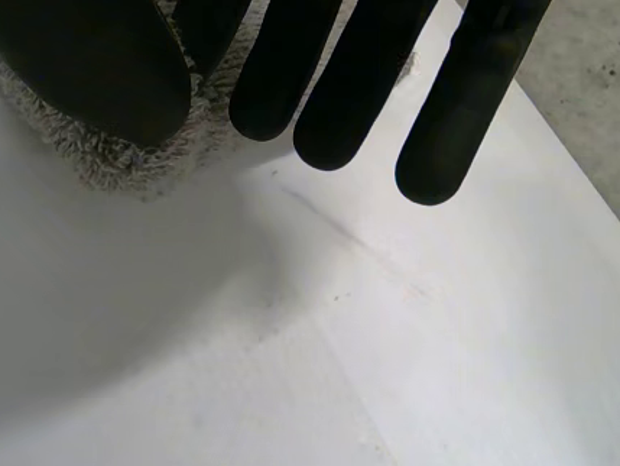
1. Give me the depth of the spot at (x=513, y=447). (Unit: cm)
22.7
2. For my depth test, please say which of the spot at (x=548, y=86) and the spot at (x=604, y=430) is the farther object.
spot at (x=548, y=86)
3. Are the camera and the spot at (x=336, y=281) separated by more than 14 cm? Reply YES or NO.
YES
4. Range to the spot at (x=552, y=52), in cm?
62.4
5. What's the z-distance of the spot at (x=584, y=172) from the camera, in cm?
63.4
